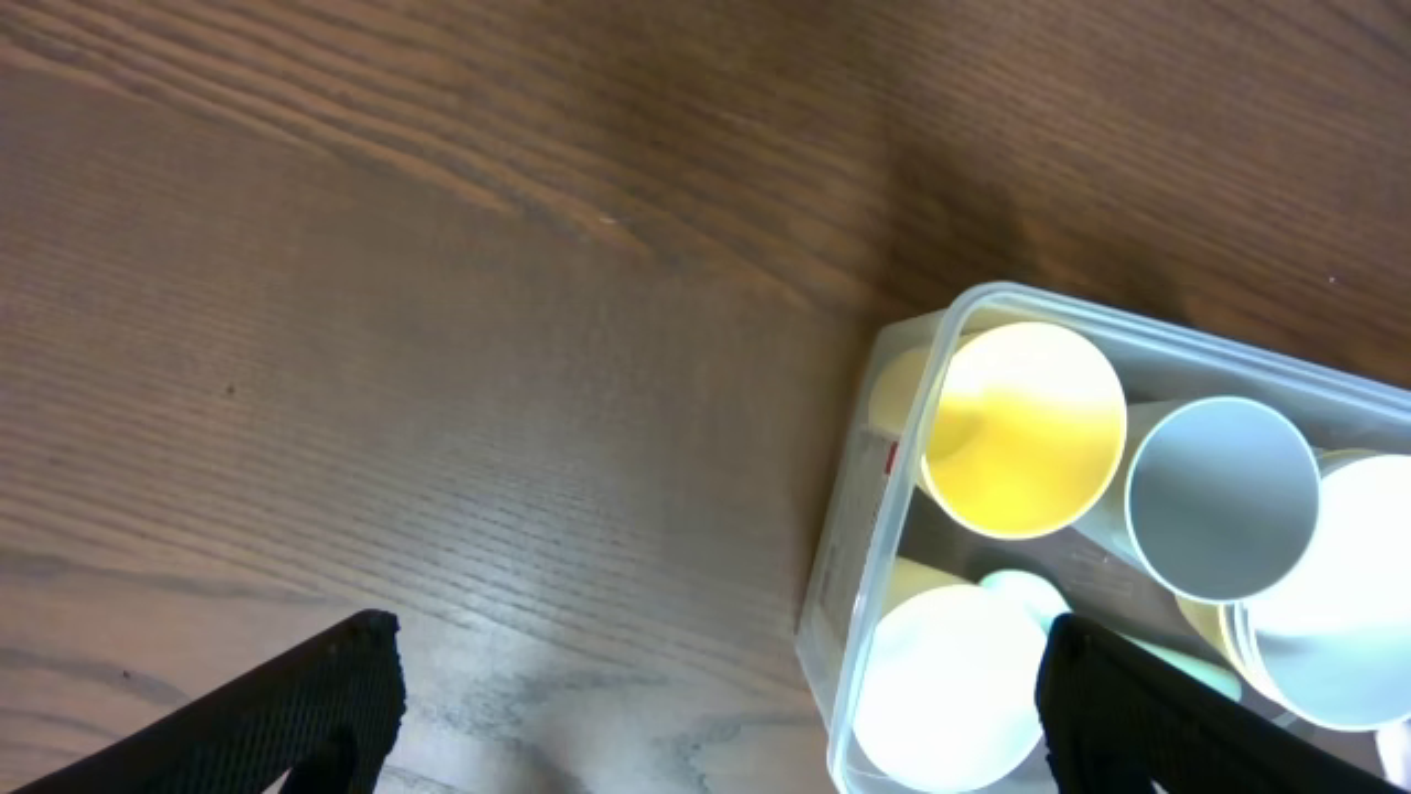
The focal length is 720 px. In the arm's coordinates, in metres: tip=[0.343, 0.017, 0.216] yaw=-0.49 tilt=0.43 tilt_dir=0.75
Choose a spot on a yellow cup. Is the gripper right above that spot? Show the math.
Yellow cup: pixel (1021, 459)
Spot straight below the gripper: (633, 448)
Gap right in the picture ≈ 0.152 m
Gap up in the picture ≈ 0.000 m
Picture right, in the arm's axes = (cos(yaw), sin(yaw)) = (cos(-0.49), sin(-0.49)) = (0.882, -0.471)
Picture up, in the arm's axes = (-sin(yaw), cos(yaw)) = (0.471, 0.882)
Move = gap right × picture right + gap up × picture up = 0.152 × (0.882, -0.471) + 0.000 × (0.471, 0.882) = (0.134, -0.072) m
Target = tip + move = (0.343, 0.017) + (0.134, -0.072) = (0.477, -0.055) m
Length of the move = √(0.134² + (-0.072)²) = 0.152 m
Lined up (within 0.02 m)? 0.152 ≥ 0.02, so no
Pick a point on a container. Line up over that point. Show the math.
Container: pixel (1173, 362)
Spot straight below the gripper: (633, 448)
Gap right in the picture ≈ 0.188 m
Gap up in the picture ≈ 0.040 m
Picture right, in the arm's axes = (cos(yaw), sin(yaw)) = (cos(-0.49), sin(-0.49)) = (0.882, -0.471)
Picture up, in the arm's axes = (-sin(yaw), cos(yaw)) = (0.471, 0.882)
Move = gap right × picture right + gap up × picture up = 0.188 × (0.882, -0.471) + 0.040 × (0.471, 0.882) = (0.185, -0.053) m
Target = tip + move = (0.343, 0.017) + (0.185, -0.053) = (0.528, -0.036) m
Length of the move = √(0.185² + (-0.053)²) = 0.192 m
Lined up before the move (within 0.02 m)? 0.192 ≥ 0.02, so no
